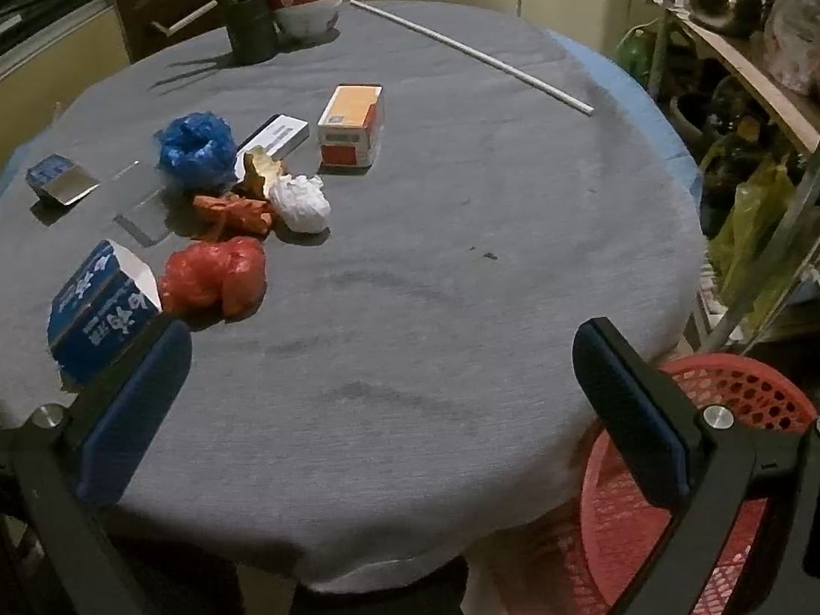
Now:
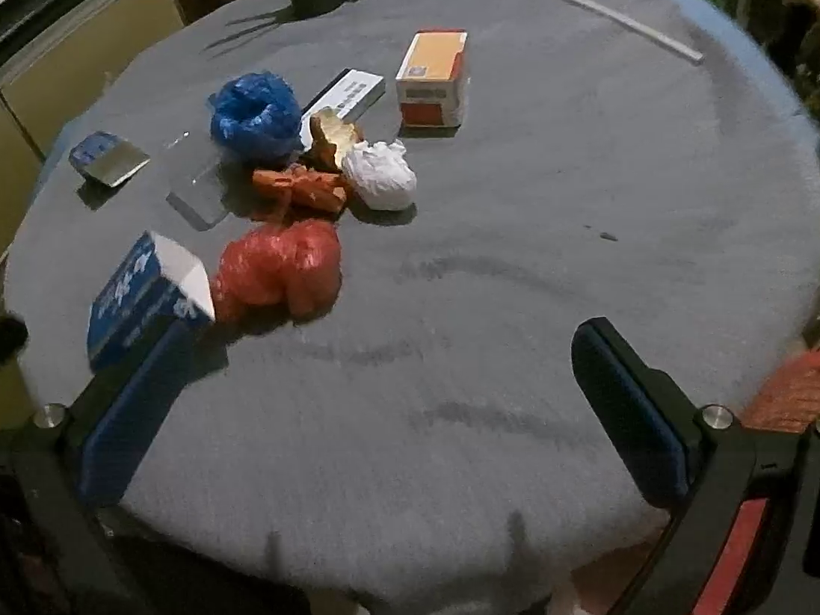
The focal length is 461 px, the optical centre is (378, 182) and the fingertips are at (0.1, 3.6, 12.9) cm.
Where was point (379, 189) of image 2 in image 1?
[299, 214]
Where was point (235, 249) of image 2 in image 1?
[179, 257]
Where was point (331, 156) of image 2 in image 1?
[260, 187]
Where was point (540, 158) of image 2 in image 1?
[438, 194]
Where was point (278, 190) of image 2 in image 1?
[215, 213]
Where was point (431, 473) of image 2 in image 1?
[337, 440]
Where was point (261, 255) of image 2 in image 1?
[202, 261]
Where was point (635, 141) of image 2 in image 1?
[522, 180]
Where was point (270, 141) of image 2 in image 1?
[209, 172]
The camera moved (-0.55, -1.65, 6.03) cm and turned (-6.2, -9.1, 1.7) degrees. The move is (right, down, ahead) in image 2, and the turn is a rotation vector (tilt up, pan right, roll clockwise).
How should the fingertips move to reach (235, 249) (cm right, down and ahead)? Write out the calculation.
In image 1: (179, 257)
Lens distortion: too large to triangulate
Depth ≈ 25.5 cm
Right of the camera ≈ -8.2 cm
Down from the camera ≈ 3.9 cm
Offset = (right, down, depth) − fingertips = (-8.2, 3.9, 25.5) − (0.1, 3.6, 12.9) = (-8.3, 0.3, 12.6) cm
Between the fingers? no
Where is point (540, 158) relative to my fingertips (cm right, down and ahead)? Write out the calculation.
In image 1: (438, 194)
Lens distortion: too large to triangulate
Depth ≈ 31.3 cm
Right of the camera ≈ 11.5 cm
Down from the camera ≈ -1.7 cm
Offset = (right, down, depth) − fingertips = (11.5, -1.7, 31.3) − (0.1, 3.6, 12.9) = (11.4, -5.3, 18.4) cm
Between the fingers? no
